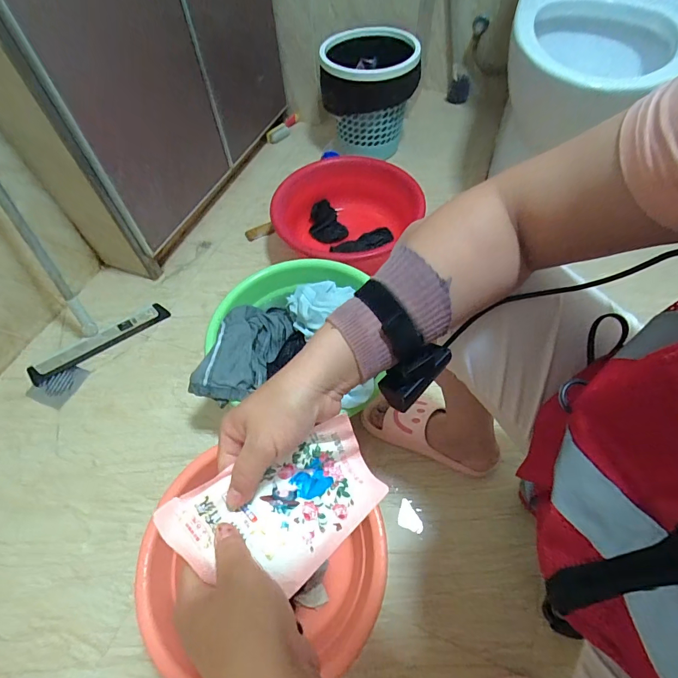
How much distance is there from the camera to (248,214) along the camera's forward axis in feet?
3.512

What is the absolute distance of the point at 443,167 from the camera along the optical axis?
3.925 ft

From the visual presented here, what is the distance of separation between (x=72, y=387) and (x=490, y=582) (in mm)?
896

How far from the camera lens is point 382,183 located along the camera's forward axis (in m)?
0.973

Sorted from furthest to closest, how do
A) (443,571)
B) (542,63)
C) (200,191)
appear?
(200,191) > (542,63) > (443,571)

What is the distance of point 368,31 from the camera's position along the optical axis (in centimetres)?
103.4

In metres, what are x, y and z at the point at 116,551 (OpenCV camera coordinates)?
(-0.376, 0.361, 0.649)

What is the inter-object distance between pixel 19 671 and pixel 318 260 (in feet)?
2.677

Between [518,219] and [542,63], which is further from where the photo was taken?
[542,63]

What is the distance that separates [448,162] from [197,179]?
76.7 cm

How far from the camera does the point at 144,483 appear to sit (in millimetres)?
712

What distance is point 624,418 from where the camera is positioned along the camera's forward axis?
0.248 meters

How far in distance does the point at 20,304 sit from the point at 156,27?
25.48 inches

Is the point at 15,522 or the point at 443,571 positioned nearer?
the point at 443,571

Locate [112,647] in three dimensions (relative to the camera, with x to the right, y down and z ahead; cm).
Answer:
(-34.3, 46.7, 58.0)

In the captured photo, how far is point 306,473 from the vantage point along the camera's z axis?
337 mm

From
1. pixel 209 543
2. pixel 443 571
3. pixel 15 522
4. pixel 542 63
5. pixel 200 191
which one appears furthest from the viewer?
pixel 200 191

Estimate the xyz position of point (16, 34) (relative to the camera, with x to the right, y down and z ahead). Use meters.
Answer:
(-0.467, -0.440, 0.554)

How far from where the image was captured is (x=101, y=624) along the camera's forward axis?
0.596m

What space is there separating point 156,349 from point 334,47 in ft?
2.975

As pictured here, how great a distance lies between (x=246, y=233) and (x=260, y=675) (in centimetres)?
97.3

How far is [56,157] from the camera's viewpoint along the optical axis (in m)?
0.717

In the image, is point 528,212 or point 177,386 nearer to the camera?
point 528,212
